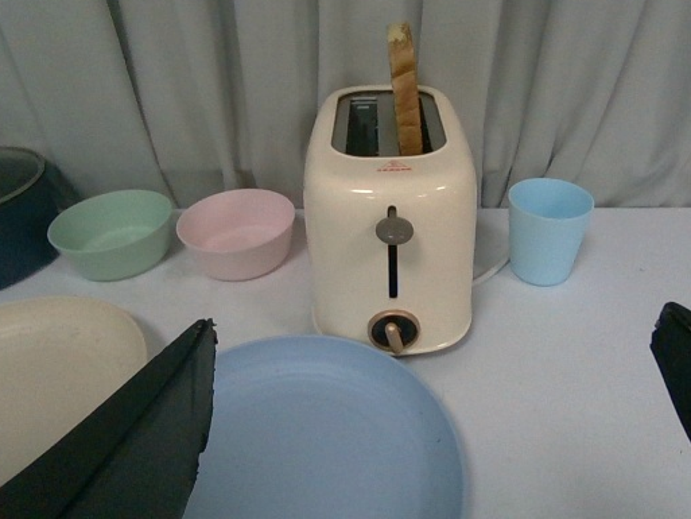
Q: To drag the light blue cup away from the centre of the photo, which way should it be pulled, left or right?
A: right
Q: Would the centre of the photo get closer to the light blue cup if the light blue cup were nudged slightly leftward?
A: yes
